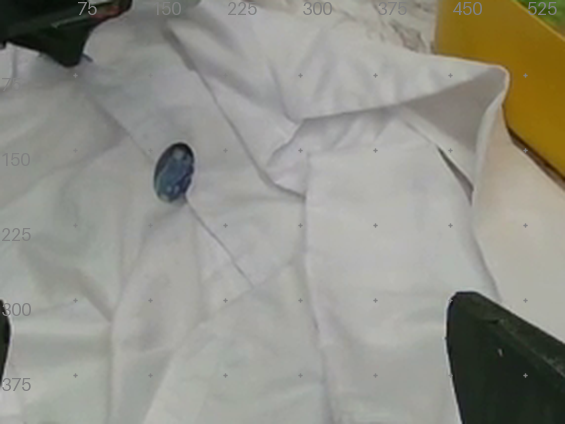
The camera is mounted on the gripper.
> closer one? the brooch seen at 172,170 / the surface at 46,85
brooch seen at 172,170
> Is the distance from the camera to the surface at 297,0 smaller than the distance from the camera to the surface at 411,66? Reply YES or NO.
NO
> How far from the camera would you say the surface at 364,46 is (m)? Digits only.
0.598
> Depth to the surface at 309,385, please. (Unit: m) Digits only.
0.435
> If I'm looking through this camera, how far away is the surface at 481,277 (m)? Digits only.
0.508
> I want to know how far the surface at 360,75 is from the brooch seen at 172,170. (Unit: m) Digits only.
0.158
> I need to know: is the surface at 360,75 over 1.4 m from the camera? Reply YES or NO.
NO
